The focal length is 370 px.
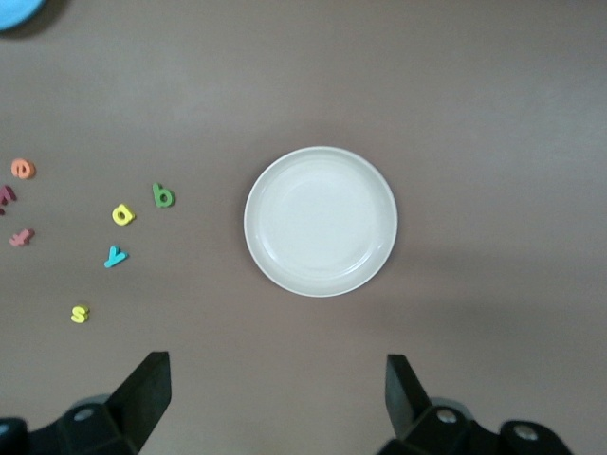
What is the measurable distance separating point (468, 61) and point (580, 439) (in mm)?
571

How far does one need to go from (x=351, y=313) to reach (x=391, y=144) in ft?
0.786

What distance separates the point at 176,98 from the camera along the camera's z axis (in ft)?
1.572

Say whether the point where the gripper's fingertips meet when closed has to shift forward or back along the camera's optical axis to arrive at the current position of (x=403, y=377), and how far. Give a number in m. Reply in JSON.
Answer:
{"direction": "back", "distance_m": 0.037}

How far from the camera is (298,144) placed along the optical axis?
484mm

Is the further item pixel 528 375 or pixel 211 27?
pixel 528 375

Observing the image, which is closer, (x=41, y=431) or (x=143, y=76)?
(x=41, y=431)

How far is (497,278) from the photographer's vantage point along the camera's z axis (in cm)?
50.6

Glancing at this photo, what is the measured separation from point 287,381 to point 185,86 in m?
0.440

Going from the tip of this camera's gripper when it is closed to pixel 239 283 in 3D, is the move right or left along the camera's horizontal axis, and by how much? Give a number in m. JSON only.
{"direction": "left", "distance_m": 0.084}

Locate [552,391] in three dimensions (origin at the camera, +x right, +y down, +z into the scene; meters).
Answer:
(0.361, 0.238, 0.533)

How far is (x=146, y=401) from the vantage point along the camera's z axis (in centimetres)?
12.7

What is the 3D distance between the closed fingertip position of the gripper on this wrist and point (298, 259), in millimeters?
343

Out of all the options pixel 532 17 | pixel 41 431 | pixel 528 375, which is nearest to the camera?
pixel 41 431

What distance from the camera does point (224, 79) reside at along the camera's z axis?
47.3 centimetres

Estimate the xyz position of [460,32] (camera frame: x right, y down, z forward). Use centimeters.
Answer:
(19.2, -24.4, 45.2)

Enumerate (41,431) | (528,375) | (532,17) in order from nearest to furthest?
(41,431)
(532,17)
(528,375)

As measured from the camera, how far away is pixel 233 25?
0.461 metres

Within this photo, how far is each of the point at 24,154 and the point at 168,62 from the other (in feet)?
0.788

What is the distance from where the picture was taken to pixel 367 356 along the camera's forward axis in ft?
1.756

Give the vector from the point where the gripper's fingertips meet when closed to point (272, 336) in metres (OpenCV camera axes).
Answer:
(-0.038, 0.098, 0.372)

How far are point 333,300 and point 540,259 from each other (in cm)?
29.0

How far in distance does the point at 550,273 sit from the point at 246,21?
1.728 feet

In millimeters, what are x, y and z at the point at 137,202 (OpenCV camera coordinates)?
(-234, -37, 507)

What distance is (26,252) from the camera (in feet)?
1.728

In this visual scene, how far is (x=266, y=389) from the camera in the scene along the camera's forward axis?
55.2 centimetres
